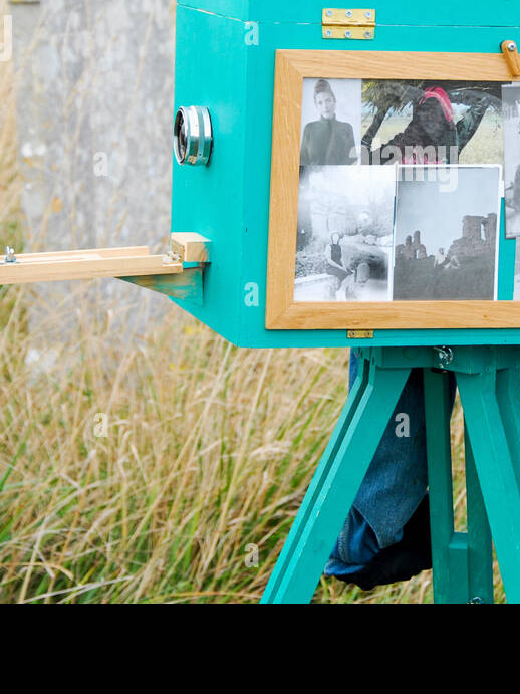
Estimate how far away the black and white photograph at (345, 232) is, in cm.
146.0
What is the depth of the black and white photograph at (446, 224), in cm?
148.3
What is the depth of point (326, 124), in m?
1.438
